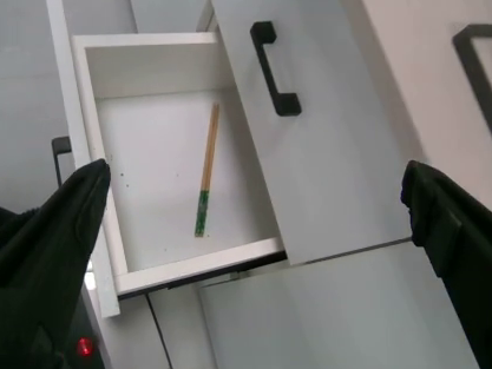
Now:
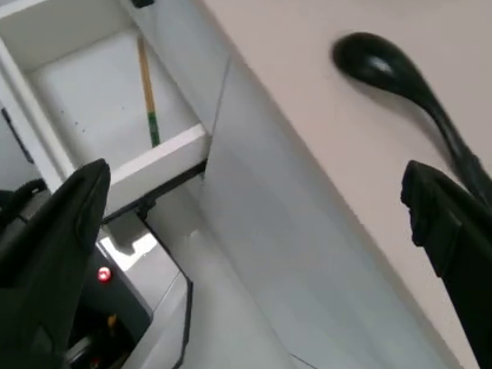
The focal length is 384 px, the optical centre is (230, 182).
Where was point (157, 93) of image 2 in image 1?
[217, 171]
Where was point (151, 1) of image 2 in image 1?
[297, 114]
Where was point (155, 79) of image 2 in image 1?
[220, 155]
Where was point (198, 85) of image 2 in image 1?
[314, 221]
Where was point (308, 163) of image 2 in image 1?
out of view
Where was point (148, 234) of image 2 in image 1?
[147, 312]
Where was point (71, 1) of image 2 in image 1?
[172, 53]
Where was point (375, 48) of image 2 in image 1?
out of view
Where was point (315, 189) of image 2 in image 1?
out of view
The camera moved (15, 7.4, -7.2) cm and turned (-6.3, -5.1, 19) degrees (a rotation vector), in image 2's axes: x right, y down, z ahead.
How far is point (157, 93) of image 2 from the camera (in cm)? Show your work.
In image 1: (217, 171)
Lens distortion: small
Corrected for the turn = (217, 171) rotated by (6.3, 5.1, -19) degrees = (241, 128)
Shift in x = 241 − 157 = 84 px
Pixels from centre = 241 − 230 = 11 px
Depth = (focal length × move right − pixels from centre × move ahead) / shift = (384 × 15 − 11 × (-7.2)) / 84 = (5760 − (-79.2)) / 84 = 5839.2 / 84 = 69.5 cm
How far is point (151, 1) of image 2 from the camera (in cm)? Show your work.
In image 1: (297, 114)
Lens distortion: small
Corrected for the turn = (297, 114) rotated by (6.3, 5.1, -19) degrees = (300, 44)
Shift in x = 300 − 151 = 149 px
Pixels from centre = 300 − 230 = 70 px
Depth = (focal length × move right − pixels from centre × move ahead) / shift = (384 × 15 − 70 × (-7.2)) / 149 = (5760 − (-504)) / 149 = 6264 / 149 = 42.0 cm
